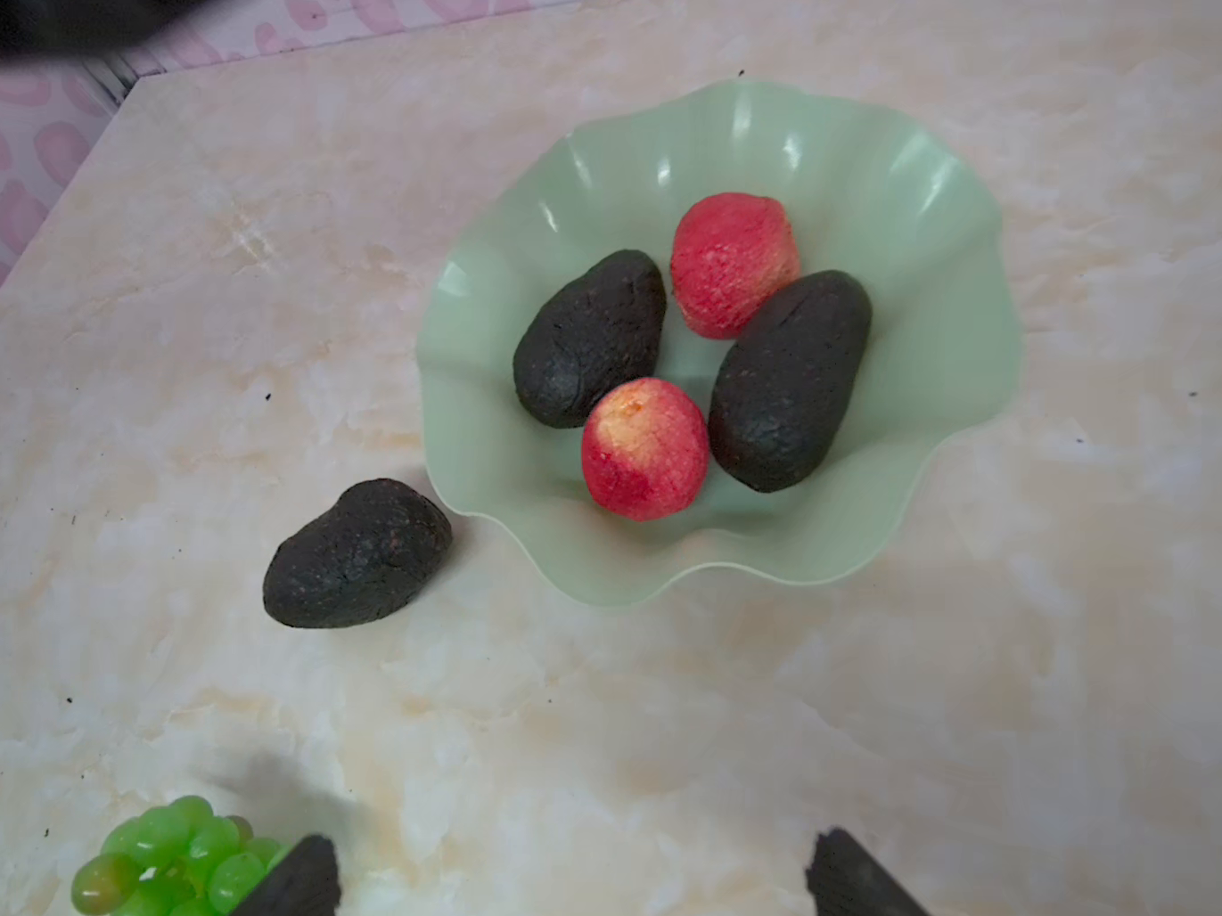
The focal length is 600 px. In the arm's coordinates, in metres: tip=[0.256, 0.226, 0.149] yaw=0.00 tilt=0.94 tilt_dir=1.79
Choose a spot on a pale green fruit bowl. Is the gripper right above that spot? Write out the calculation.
Pale green fruit bowl: at (891, 209)
Where the gripper would land: (674, 844)
Offset right in the picture ≈ 0.111 m
Offset up in the picture ≈ 0.214 m
Picture right, in the arm's axes = (cos(yaw), sin(yaw)) = (cos(0.00), sin(0.00)) = (1.000, 0.000)
Picture up, in the arm's axes = (-sin(yaw), cos(yaw)) = (0.000, 1.000)
Move = offset right × picture right + offset up × picture up = 0.111 × (1.000, 0.000) + 0.214 × (0.000, 1.000) = (0.111, 0.214) m
Goal = tip + move = (0.256, 0.226) + (0.111, 0.214) = (0.367, 0.440) m
Length of the move = √(0.111² + 0.214²) = 0.241 m
Lined up (within 0.02 m)? 0.241 ≥ 0.02, so no
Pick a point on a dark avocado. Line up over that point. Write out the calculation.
Dark avocado: at (594, 336)
Where the gripper would land: (674, 844)
Offset right in the picture ≈ -0.011 m
Offset up in the picture ≈ 0.180 m
Picture right, in the arm's axes = (cos(yaw), sin(yaw)) = (cos(0.00), sin(0.00)) = (1.000, 0.000)
Picture up, in the arm's axes = (-sin(yaw), cos(yaw)) = (0.000, 1.000)
Move = offset right × picture right + offset up × picture up = -0.011 × (1.000, 0.000) + 0.180 × (0.000, 1.000) = (-0.011, 0.180) m
Goal = tip + move = (0.256, 0.226) + (-0.011, 0.180) = (0.245, 0.406) m
Length of the move = √((-0.011)² + 0.180²) = 0.180 m
Lined up before moving (within 0.02 m)? 0.180 ≥ 0.02, so no
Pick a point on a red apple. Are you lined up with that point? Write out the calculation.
Red apple: at (642, 444)
Where the gripper would land: (674, 844)
Offset right in the picture ≈ 0.005 m, after correcting for the viewing angle (in raw pixels, the point is left of the landing spot)
Offset up in the picture ≈ 0.128 m
Picture right, in the arm's axes = (cos(yaw), sin(yaw)) = (cos(0.00), sin(0.00)) = (1.000, 0.000)
Picture up, in the arm's axes = (-sin(yaw), cos(yaw)) = (0.000, 1.000)
Move = offset right × picture right + offset up × picture up = 0.005 × (1.000, 0.000) + 0.128 × (0.000, 1.000) = (0.005, 0.128) m
Goal = tip + move = (0.256, 0.226) + (0.005, 0.128) = (0.261, 0.354) m
Length of the move = √(0.005² + 0.128²) = 0.128 m
Lined up (within 0.02 m)? 0.128 ≥ 0.02, so no
